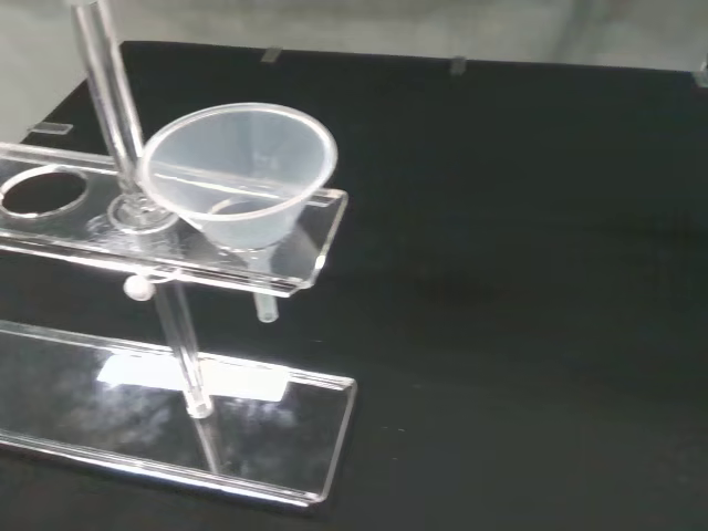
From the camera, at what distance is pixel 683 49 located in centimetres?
112.6

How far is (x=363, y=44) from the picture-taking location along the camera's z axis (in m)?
1.195

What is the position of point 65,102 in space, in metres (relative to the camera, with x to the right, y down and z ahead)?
(-0.346, -0.196, 0.811)

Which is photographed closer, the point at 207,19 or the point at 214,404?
the point at 214,404

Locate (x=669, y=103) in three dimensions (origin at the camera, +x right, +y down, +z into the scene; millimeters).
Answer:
(365, -191, 797)

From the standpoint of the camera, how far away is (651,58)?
1.141 meters

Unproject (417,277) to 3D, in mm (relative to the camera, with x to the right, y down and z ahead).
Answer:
(51, 9, 571)

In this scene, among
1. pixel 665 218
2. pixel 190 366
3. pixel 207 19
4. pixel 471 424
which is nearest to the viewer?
pixel 190 366

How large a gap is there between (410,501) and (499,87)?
566 millimetres

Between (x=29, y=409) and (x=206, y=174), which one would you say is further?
(x=29, y=409)

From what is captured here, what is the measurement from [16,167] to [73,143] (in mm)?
393

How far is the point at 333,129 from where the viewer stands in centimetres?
75.5

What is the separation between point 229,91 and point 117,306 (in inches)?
14.73

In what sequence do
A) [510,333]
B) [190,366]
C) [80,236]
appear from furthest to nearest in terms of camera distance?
[510,333], [190,366], [80,236]

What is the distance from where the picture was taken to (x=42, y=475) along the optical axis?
1.420 ft

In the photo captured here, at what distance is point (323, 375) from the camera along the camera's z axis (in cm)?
49.0

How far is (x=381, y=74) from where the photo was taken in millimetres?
857

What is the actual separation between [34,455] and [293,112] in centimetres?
29.0

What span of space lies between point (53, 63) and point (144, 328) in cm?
73.9

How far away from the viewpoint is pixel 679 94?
2.668 feet

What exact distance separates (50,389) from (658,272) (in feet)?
1.599

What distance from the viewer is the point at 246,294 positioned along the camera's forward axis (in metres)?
0.556

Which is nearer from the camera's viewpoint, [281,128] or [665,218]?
[281,128]
